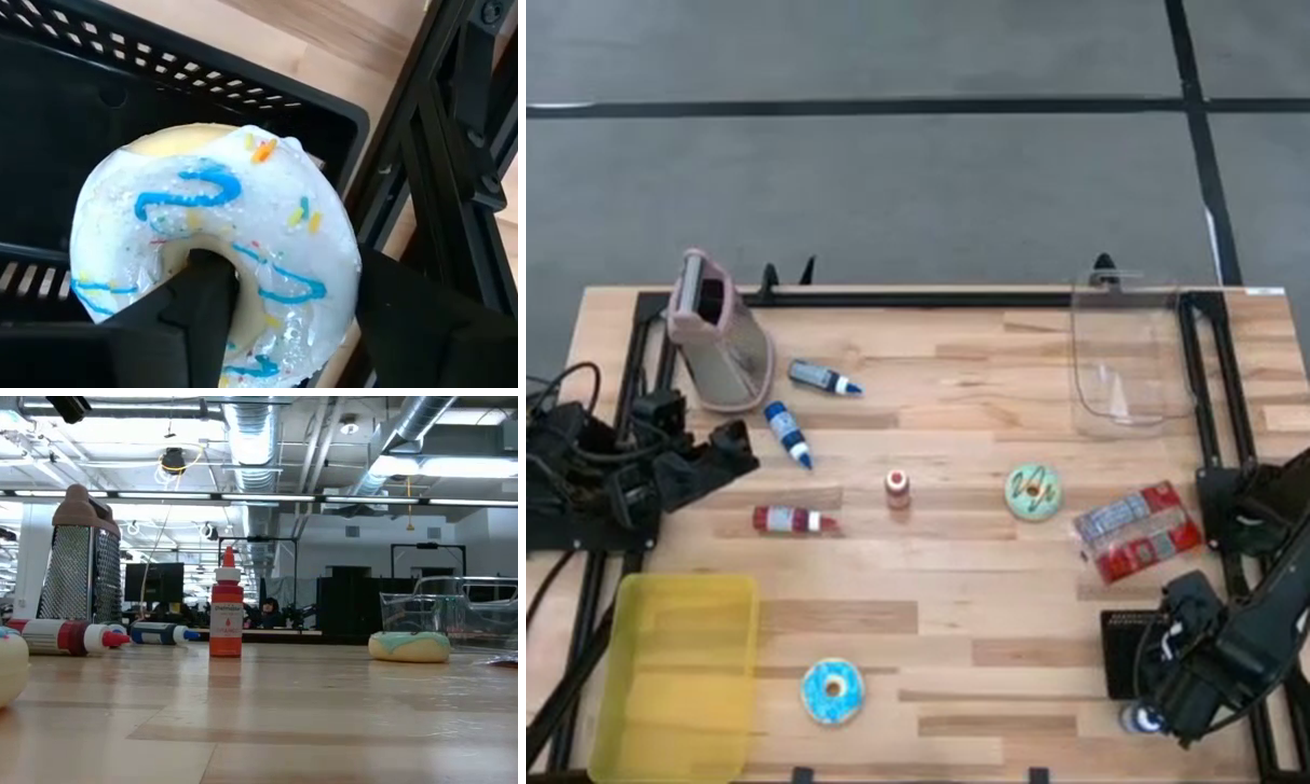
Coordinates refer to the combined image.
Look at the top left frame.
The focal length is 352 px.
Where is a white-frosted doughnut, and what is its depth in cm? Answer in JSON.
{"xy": [216, 248], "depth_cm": 8.5}
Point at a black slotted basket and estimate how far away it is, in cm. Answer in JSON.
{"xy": [12, 118], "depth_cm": 12.7}
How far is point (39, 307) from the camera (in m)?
0.139
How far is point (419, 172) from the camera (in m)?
0.144
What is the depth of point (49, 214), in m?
0.143
